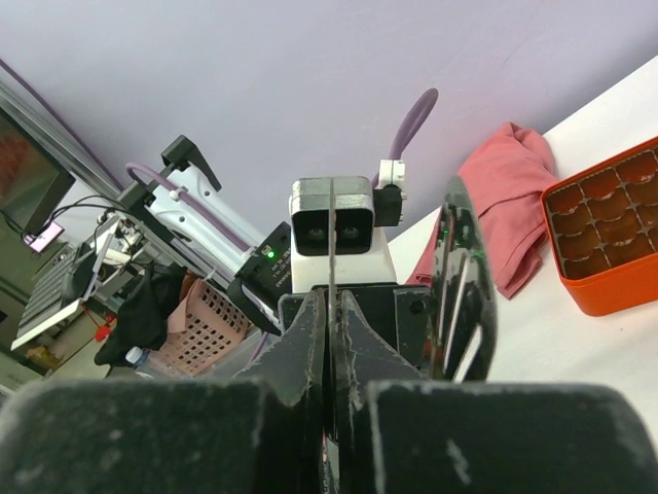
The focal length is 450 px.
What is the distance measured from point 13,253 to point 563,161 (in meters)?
5.252

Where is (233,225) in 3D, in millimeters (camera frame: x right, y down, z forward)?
(-90, -20, 425)

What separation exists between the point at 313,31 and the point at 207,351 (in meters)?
0.705

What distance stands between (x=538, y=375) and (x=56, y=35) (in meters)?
0.869

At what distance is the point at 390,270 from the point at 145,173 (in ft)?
1.119

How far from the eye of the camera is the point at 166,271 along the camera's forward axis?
963mm

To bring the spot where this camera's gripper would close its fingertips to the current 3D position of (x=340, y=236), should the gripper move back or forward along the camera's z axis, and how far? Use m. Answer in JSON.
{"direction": "forward", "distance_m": 0.093}

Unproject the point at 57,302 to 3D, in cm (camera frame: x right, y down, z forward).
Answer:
(-49.3, 10.0, 80.9)

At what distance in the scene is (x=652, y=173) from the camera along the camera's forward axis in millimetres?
506

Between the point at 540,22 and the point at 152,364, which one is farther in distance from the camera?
the point at 152,364

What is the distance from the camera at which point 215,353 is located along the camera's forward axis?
1.026m

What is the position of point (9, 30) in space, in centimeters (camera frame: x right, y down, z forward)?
(-51.9, -35.2, 72.5)

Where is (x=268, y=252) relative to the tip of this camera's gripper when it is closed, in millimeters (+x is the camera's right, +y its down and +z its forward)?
(-44, -13, 172)

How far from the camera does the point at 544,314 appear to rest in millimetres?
529

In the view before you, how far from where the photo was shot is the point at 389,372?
0.265ft

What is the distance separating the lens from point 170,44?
0.737 m

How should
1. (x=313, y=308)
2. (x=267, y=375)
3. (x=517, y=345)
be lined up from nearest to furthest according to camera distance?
(x=267, y=375)
(x=313, y=308)
(x=517, y=345)

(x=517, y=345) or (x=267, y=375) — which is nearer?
(x=267, y=375)

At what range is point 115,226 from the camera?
33.34 inches

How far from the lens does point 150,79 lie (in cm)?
76.7

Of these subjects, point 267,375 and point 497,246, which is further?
point 497,246

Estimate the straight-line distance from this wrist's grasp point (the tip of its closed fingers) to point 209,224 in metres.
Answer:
0.297

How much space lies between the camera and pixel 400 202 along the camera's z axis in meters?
0.235

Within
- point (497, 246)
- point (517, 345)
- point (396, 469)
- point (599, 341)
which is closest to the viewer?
point (396, 469)

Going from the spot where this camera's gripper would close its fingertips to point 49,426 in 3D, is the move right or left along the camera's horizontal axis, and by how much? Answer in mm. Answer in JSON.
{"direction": "left", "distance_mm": 21}

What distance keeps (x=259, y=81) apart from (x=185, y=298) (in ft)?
1.539

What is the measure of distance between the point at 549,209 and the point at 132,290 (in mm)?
861
